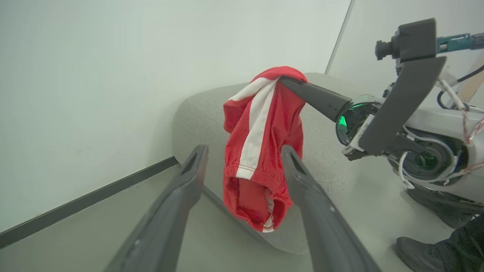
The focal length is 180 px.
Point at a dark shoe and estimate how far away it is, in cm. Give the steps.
Position in the image: (419, 254)
Edge pixels: (398, 254), (438, 254)
Span in pixels = 438 - 398 = 40 px
Real span ≈ 11.8 cm
Distance from the camera = focal length · real span / span in pixels = 180 · 11.8 / 40 = 53.1 cm
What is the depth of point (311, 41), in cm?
113.0
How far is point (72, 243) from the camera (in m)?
0.48
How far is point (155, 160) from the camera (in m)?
0.71
